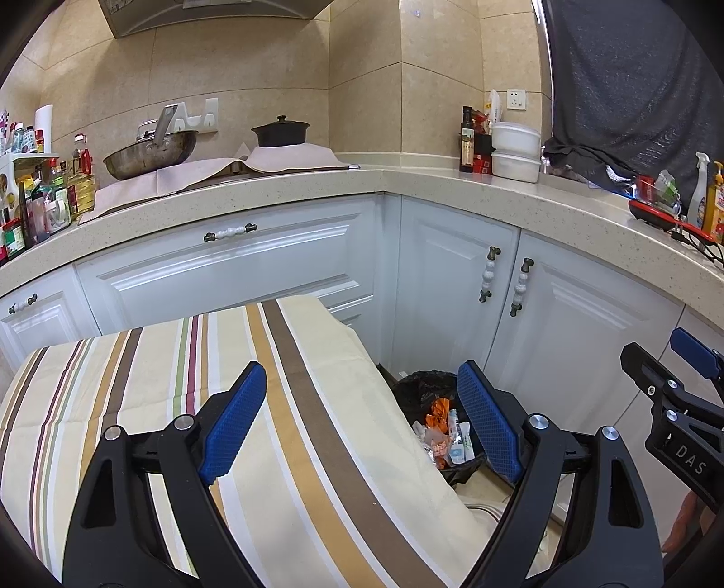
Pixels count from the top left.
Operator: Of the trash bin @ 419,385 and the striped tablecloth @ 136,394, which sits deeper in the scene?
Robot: The trash bin
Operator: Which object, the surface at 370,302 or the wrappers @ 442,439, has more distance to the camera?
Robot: The surface at 370,302
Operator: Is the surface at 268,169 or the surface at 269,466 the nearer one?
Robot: The surface at 269,466
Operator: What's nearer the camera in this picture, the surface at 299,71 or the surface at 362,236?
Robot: The surface at 362,236
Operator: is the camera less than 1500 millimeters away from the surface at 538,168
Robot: Yes
